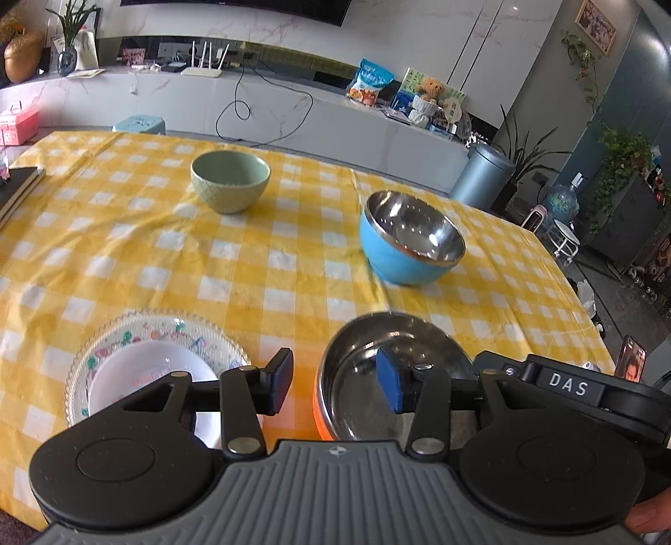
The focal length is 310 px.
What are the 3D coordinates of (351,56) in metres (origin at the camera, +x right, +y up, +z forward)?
(0.079, 1.183, 1.348)

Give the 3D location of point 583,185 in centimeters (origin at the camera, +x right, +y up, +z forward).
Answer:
(200.3, 77.6, 186.2)

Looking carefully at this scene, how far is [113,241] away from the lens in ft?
0.890

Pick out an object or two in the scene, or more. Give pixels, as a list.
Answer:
- orange bowl (357,386)

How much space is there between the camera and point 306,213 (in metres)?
0.409

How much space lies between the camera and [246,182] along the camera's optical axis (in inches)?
14.99

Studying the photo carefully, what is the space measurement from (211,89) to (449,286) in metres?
1.400

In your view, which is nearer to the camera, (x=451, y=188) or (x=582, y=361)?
(x=582, y=361)

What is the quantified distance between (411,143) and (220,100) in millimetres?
984

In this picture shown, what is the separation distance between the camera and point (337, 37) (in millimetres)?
1261

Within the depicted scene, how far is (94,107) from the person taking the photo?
1.074 meters

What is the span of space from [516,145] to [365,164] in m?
1.029

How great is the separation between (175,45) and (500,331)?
6.161ft

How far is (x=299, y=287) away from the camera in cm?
31.4

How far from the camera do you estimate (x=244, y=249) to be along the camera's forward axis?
326mm

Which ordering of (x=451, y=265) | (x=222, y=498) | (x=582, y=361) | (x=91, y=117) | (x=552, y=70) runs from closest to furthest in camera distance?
1. (x=222, y=498)
2. (x=451, y=265)
3. (x=582, y=361)
4. (x=91, y=117)
5. (x=552, y=70)

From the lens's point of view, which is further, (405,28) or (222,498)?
(405,28)

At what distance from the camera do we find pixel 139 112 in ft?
3.847
